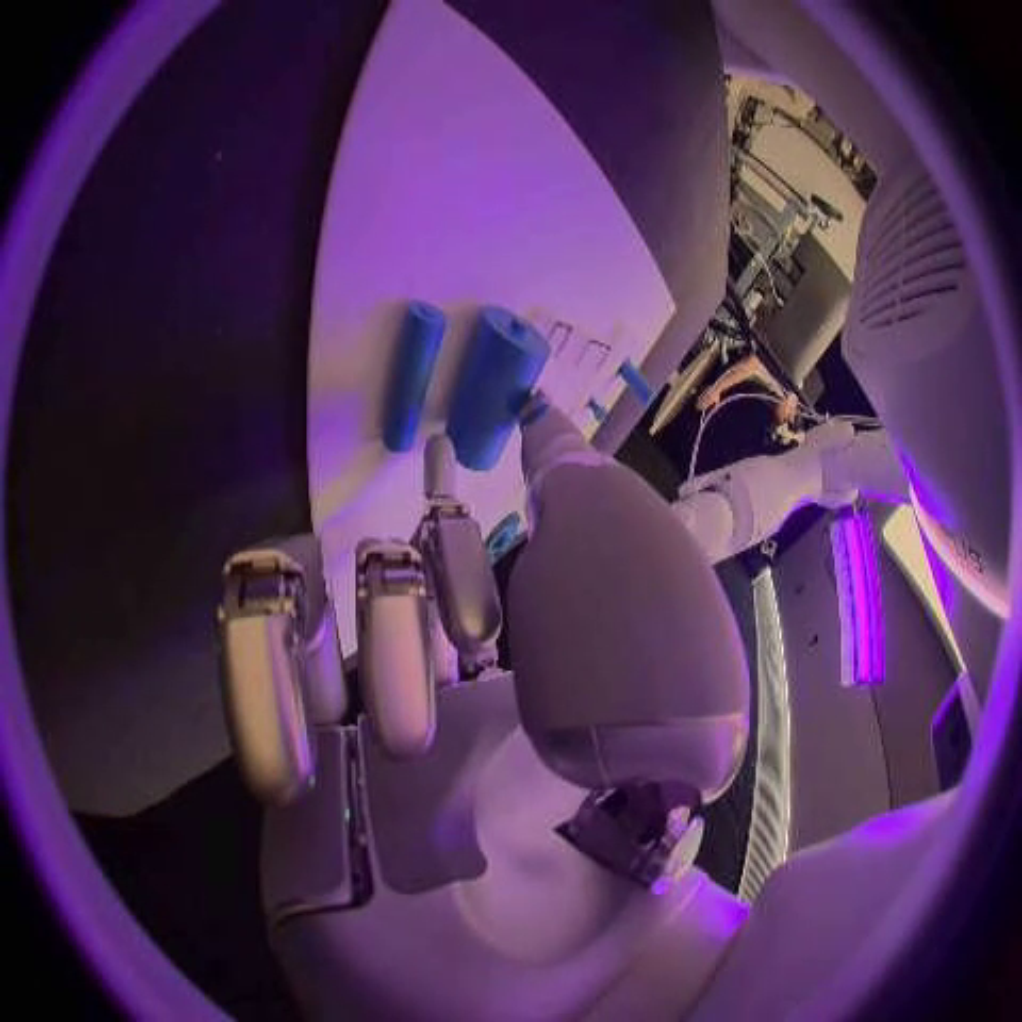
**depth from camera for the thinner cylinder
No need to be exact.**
About 9 cm.

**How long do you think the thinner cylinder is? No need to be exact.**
About 5 cm.

